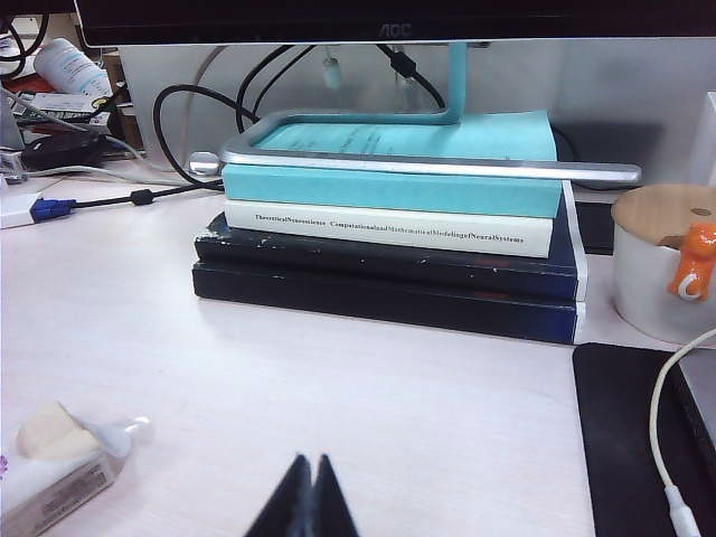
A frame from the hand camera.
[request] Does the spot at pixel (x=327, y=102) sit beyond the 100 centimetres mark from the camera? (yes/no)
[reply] No.
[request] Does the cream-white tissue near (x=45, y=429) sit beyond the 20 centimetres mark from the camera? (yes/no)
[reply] Yes.
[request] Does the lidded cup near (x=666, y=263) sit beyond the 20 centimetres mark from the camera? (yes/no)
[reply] Yes.
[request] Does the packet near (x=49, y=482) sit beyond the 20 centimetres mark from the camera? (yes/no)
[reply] Yes.
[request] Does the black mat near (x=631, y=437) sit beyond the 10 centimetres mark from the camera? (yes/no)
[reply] Yes.
